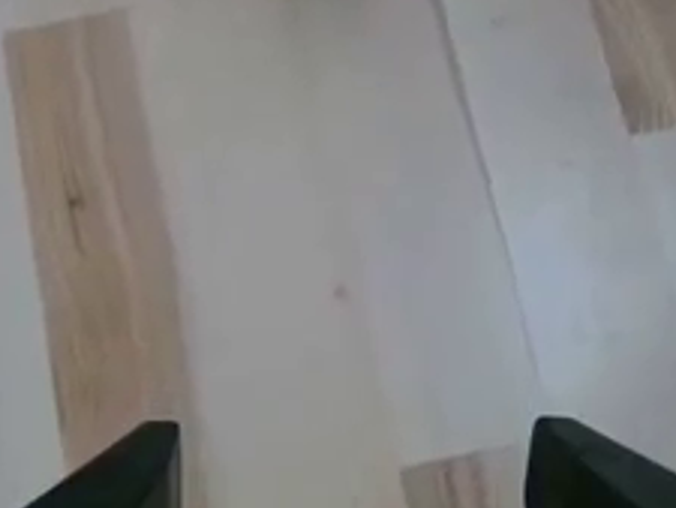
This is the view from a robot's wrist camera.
Estimate the camera's range to the surface at (470,94).
[a] 44.6 centimeters [b] 67.4 centimeters [c] 29.5 centimeters
[c] 29.5 centimeters
Distance of the surface at (419,389) from the lens?
[a] 27.0 centimeters [b] 58.7 centimeters
[a] 27.0 centimeters
What's the range from the camera to the surface at (611,254)?
[a] 28.3 centimeters [b] 96.9 centimeters [c] 52.4 centimeters
[a] 28.3 centimeters
Is the surface at (238,263) less than 68 centimeters away from where the picture was taken?
[a] Yes [b] No
[a] Yes
What is the distance between the surface at (419,389) and the surface at (587,329), measured point to point?
[a] 5.0 centimeters [b] 2.4 centimeters [c] 10.3 centimeters
[a] 5.0 centimeters
distance the surface at (602,392) and the surface at (470,94)
[a] 9.4 centimeters [b] 16.3 centimeters
[a] 9.4 centimeters
If I'm looking through this camera, how far away is the surface at (587,329)?
[a] 84.7 centimeters [b] 148.1 centimeters [c] 27.7 centimeters [d] 48.4 centimeters
[c] 27.7 centimeters
